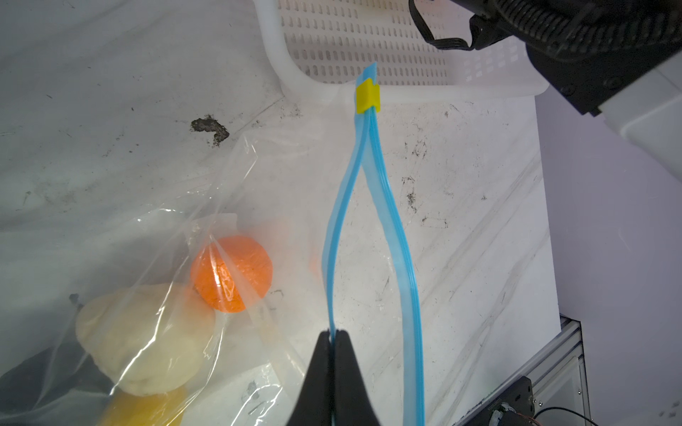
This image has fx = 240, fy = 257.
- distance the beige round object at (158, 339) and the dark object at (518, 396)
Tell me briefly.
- Straight line: 561 mm.
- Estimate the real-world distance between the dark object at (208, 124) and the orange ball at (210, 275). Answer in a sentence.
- That's roughly 131 mm.
